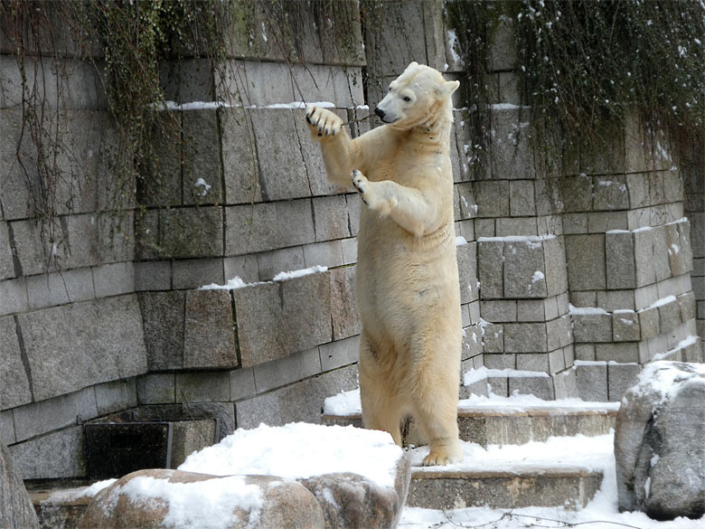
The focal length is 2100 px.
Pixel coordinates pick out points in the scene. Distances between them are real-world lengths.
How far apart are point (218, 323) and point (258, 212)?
2.25 feet

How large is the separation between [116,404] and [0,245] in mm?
1552

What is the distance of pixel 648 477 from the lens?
809 centimetres

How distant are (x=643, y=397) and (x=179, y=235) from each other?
2428 mm

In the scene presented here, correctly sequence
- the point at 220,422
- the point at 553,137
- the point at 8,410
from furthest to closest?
the point at 553,137
the point at 220,422
the point at 8,410

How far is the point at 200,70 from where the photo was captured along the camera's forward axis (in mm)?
9492

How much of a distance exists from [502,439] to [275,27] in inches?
95.2

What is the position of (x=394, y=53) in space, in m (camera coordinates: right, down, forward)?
(0.27, -1.33, 13.26)

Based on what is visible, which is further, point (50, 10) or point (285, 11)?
point (285, 11)

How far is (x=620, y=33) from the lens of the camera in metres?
14.4

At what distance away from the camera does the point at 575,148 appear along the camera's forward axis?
14422 mm

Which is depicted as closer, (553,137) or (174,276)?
(174,276)

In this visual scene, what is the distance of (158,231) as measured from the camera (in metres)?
9.61

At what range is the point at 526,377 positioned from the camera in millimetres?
14242

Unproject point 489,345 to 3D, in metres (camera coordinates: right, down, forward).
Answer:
(0.94, 0.56, 14.41)

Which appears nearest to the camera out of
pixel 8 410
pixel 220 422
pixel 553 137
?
pixel 8 410

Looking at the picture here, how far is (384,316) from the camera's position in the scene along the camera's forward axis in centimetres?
941

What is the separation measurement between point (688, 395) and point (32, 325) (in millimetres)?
2589

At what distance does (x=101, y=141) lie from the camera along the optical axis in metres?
9.08

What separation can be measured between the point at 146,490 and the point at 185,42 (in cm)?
431

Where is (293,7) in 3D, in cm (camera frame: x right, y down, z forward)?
(-29, -127, 1043)

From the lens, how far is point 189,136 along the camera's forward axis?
948cm
